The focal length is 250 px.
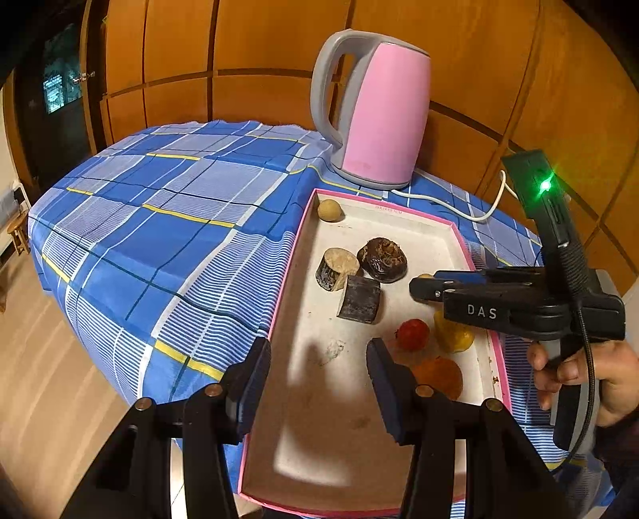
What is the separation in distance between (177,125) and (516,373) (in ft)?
3.017

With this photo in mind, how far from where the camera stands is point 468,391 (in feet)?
0.546

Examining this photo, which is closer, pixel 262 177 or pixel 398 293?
pixel 398 293

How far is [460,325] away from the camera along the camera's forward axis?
0.602ft

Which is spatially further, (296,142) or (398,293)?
(296,142)

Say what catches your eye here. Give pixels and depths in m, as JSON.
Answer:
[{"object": "pink kettle", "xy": [383, 111], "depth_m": 0.273}]

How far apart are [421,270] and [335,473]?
217 mm

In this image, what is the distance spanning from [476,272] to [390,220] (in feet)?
0.452

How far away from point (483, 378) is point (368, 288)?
139 millimetres

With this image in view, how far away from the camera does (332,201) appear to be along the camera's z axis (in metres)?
0.278

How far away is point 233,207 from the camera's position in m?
0.293

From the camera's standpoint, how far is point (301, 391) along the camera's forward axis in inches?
6.22

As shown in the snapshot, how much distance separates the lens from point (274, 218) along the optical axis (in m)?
0.285

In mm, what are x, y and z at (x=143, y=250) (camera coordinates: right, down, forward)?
(-193, -31, 222)

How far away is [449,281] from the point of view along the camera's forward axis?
0.171m

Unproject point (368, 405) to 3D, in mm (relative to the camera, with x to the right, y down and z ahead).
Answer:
(36, 91, 156)

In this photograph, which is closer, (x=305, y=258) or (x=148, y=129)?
(x=305, y=258)

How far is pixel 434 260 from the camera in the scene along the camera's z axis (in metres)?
0.270
